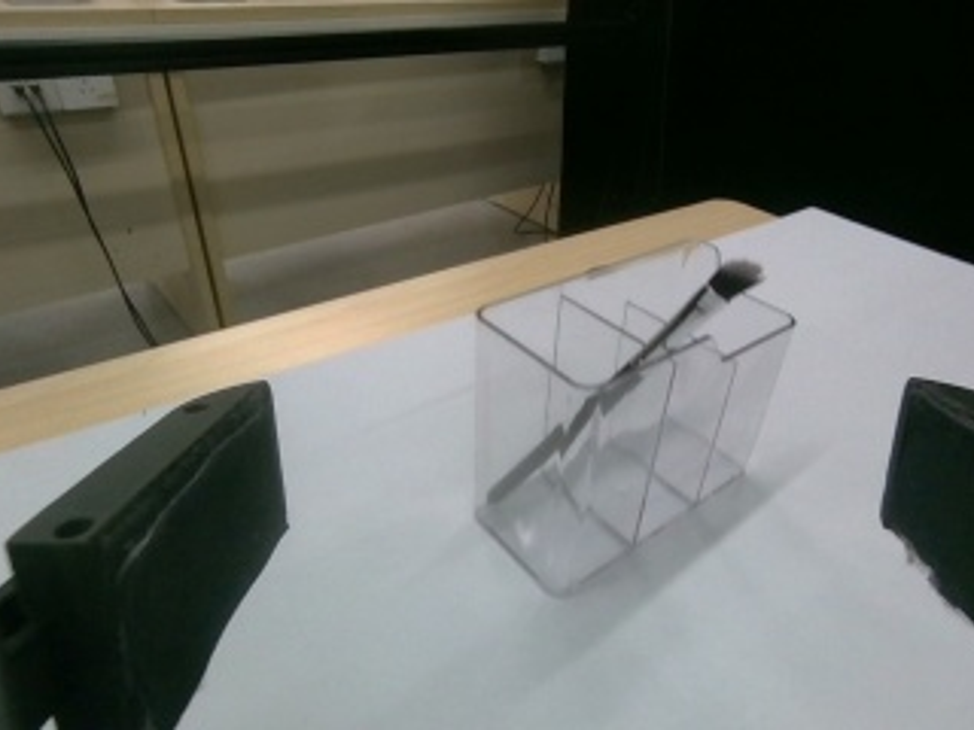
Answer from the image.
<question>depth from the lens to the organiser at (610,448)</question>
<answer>Roughly 22.1 centimetres.</answer>
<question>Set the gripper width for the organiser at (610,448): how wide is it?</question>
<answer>Roughly 14.2 centimetres.</answer>
